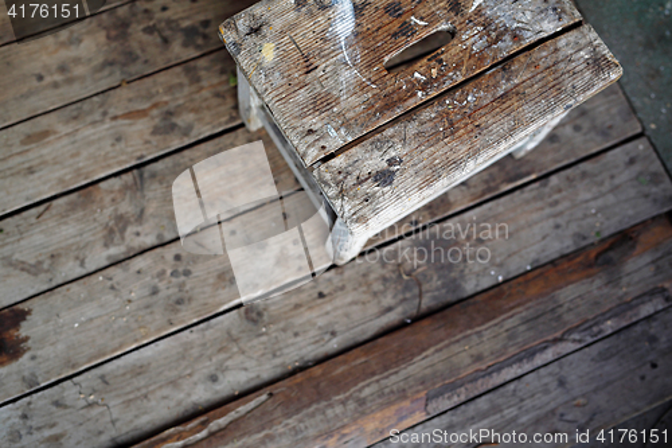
the stool leg at <249, 104> grasp width (centimeters)	3.4
the weathered wood plank at <463, 131> actual length (centimeters)	38.1
proximity winner the weathered wood plank at <463, 131> vs the stool leg at <249, 104>	weathered wood plank
